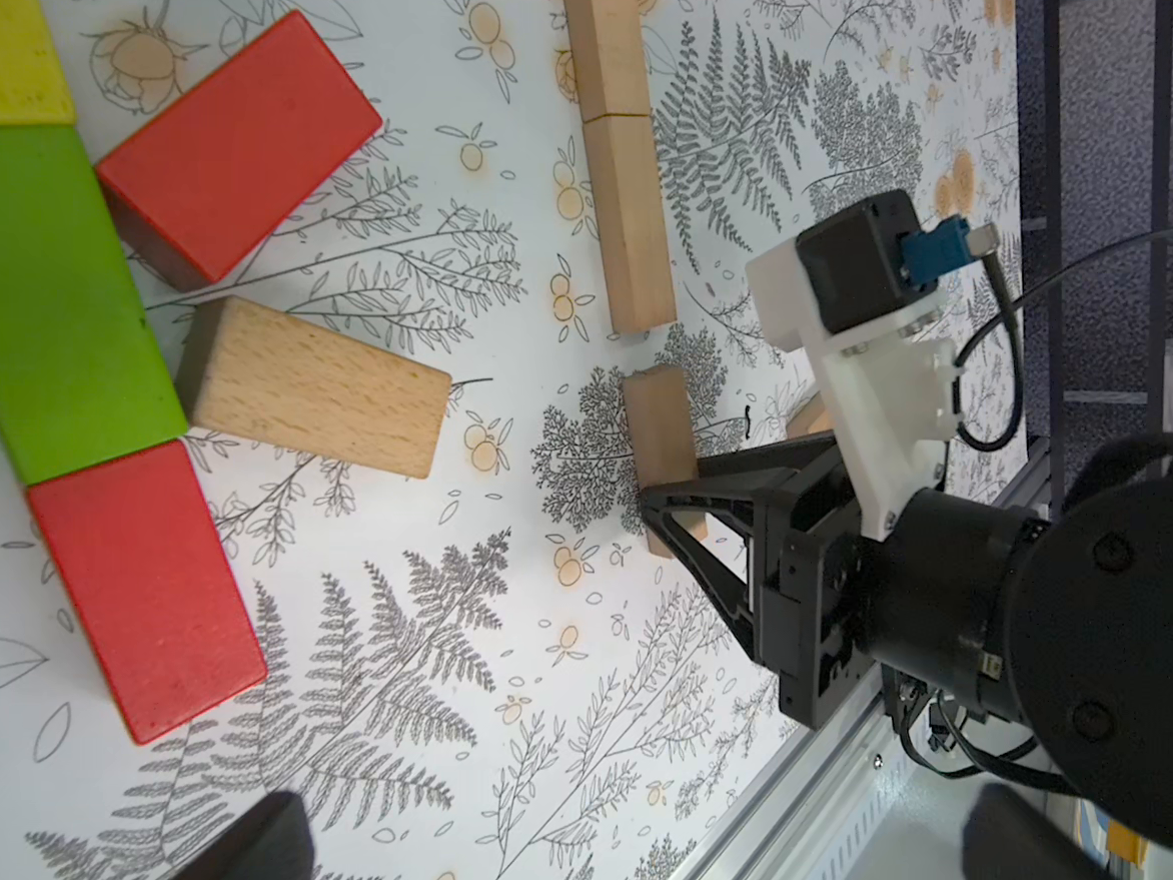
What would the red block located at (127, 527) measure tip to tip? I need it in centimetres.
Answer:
5.6
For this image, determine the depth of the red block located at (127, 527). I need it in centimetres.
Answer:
14.1
